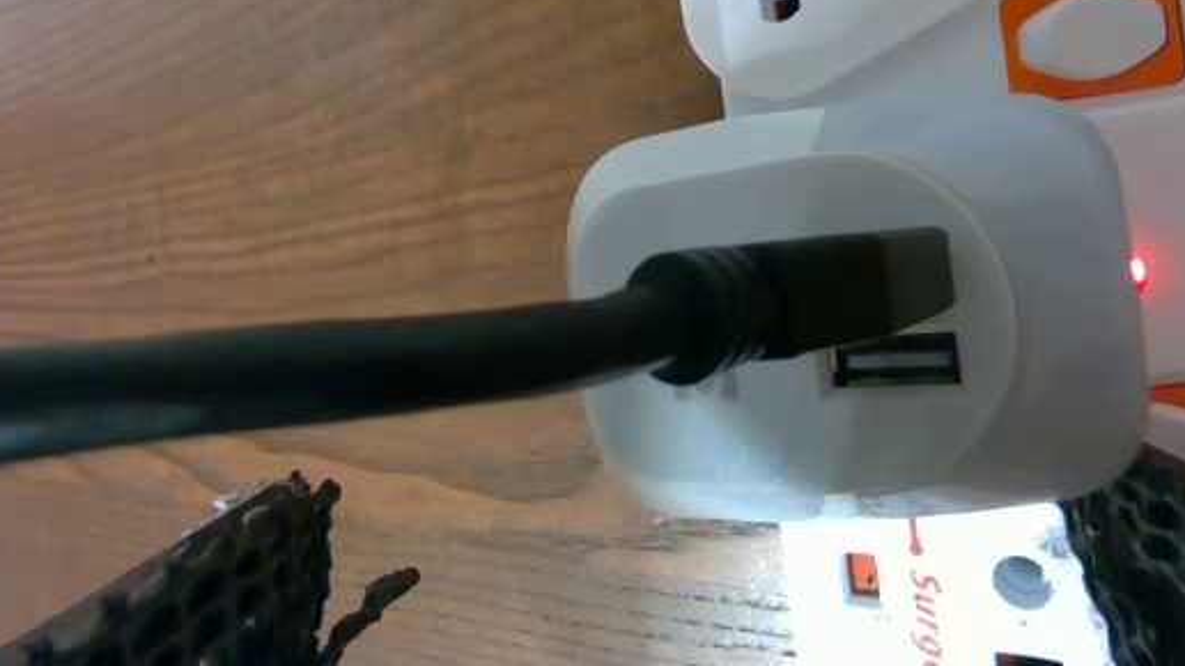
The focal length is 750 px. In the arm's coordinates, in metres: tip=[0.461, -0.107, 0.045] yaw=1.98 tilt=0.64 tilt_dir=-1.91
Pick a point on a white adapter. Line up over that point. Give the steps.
White adapter: at (970, 416)
Where the gripper would land: (669, 522)
Offset right in the picture ≈ 0.037 m
Offset up in the picture ≈ 0.019 m
Picture right, in the arm's axes = (cos(yaw), sin(yaw)) = (cos(1.98), sin(1.98)) = (-0.398, 0.917)
Picture up, in the arm's axes = (-sin(yaw), cos(yaw)) = (-0.917, -0.398)
Move = offset right × picture right + offset up × picture up = 0.037 × (-0.398, 0.917) + 0.019 × (-0.917, -0.398) = (-0.032, 0.026) m
New position = tip + move = (0.461, -0.107) + (-0.032, 0.026) = (0.429, -0.081) m
Length of the move = √((-0.032)² + 0.026²) = 0.041 m
Already lined up (within 0.02 m)? 0.041 ≥ 0.02, so no
